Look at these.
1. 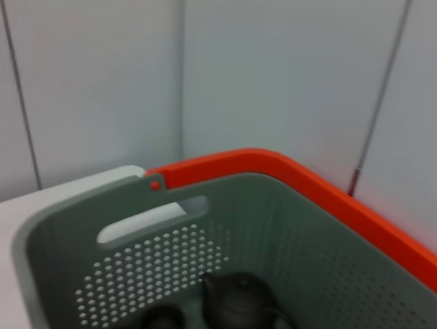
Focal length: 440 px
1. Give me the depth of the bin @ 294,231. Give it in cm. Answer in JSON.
{"value_cm": 44.1}
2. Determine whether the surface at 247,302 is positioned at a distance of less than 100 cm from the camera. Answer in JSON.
{"value": true}
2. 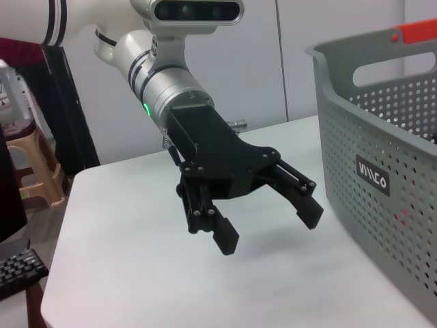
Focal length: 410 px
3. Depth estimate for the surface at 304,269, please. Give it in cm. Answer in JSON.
{"value_cm": 42.0}
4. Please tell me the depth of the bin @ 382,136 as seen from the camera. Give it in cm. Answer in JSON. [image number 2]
{"value_cm": 32.8}
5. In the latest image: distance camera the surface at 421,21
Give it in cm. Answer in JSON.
{"value_cm": 49.5}
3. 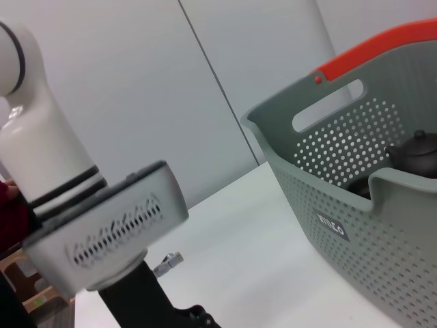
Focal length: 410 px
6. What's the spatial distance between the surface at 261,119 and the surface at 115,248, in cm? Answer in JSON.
{"value_cm": 27.3}
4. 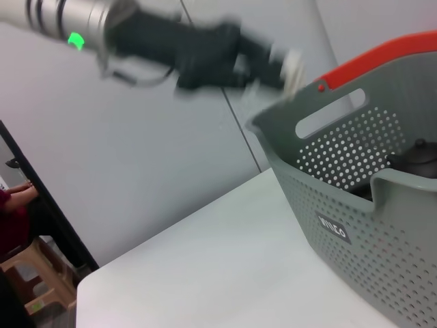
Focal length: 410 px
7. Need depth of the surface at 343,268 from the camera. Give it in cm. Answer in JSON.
{"value_cm": 43.4}
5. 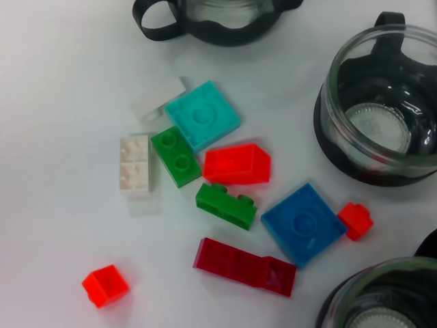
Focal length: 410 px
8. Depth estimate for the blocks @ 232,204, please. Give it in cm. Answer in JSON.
{"value_cm": 21.2}
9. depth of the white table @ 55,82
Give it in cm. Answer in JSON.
{"value_cm": 25.2}
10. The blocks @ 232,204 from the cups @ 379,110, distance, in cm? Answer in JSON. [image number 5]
{"value_cm": 10.5}
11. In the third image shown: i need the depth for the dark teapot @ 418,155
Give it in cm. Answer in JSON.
{"value_cm": 52.2}
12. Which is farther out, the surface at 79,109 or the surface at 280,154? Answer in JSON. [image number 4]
{"value": "surface at 79,109"}
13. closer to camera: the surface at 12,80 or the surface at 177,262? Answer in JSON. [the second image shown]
{"value": "surface at 177,262"}
